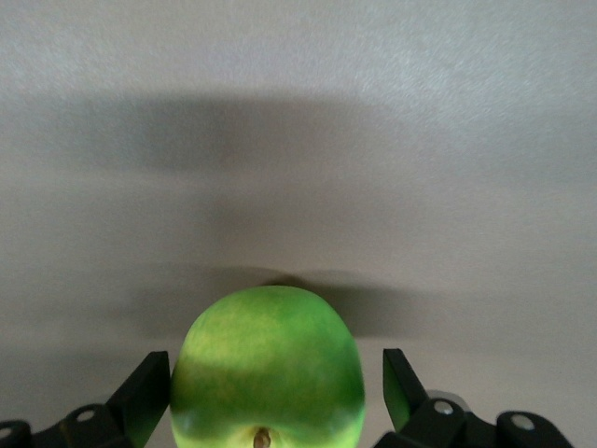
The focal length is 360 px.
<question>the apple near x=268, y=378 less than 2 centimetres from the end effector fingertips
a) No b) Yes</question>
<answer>a) No</answer>
